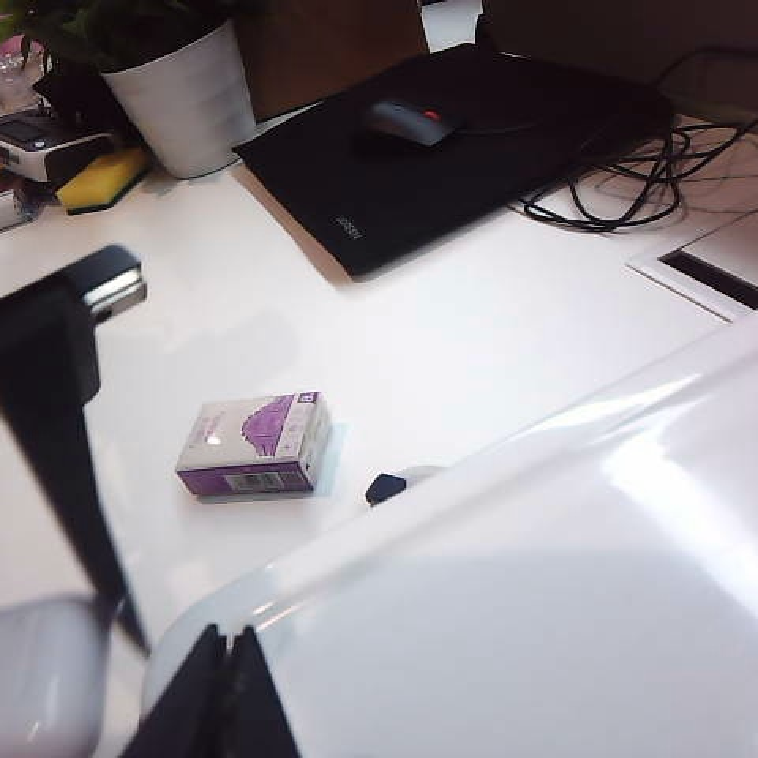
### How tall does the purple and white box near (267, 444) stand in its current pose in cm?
Approximately 2.9 centimetres

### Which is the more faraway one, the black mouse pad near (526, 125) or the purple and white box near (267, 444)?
The black mouse pad

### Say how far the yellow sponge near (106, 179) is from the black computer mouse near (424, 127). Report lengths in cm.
Approximately 42.6 centimetres

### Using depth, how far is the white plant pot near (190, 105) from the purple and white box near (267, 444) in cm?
Approximately 54.3 centimetres

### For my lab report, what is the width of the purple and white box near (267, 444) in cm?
Approximately 5.6 centimetres

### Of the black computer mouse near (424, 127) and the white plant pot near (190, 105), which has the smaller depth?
The black computer mouse

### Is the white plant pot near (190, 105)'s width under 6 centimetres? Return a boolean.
False

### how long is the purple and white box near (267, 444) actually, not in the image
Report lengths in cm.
Approximately 8.0 centimetres

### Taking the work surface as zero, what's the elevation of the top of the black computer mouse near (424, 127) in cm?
Approximately 5.3 centimetres

